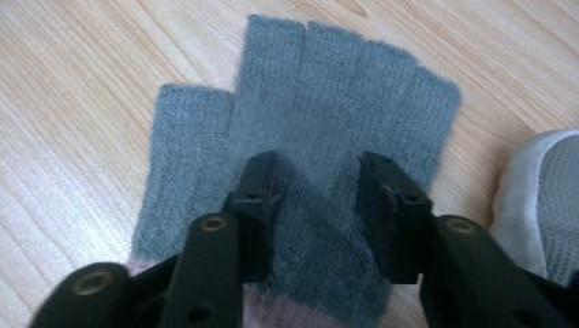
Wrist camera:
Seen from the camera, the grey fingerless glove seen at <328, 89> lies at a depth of ten centimetres.
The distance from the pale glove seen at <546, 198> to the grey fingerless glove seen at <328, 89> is eight centimetres.
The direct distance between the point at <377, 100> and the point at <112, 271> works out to nine centimetres.
